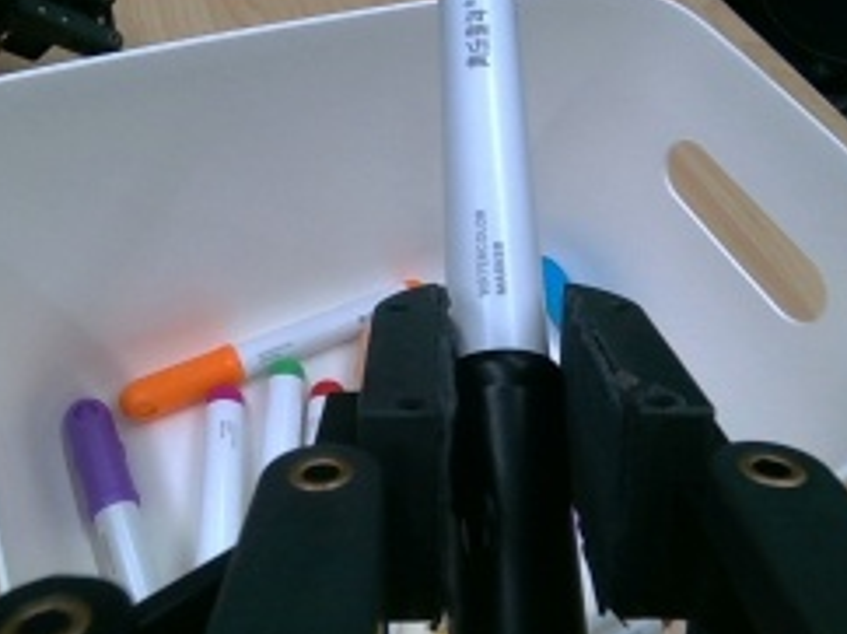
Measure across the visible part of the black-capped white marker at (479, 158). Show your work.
True size ≈ 1.2 cm
Opposite edges: (445, 162), (525, 154)
Apparent size = sqrt((525 - 445)^2 + (162 - 154)^2) = 80 px
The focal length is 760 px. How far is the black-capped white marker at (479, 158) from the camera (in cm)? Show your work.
Distance = focal length * true size / apparent size = 760 * 1.2 / 80 = 11.4 cm
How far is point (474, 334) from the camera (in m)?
0.096
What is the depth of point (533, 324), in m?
0.097
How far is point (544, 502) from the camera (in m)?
0.084
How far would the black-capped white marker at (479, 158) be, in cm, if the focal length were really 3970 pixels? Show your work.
Distance = focal length * true size / apparent size = 3970 * 1.2 / 80 = 59.5 cm
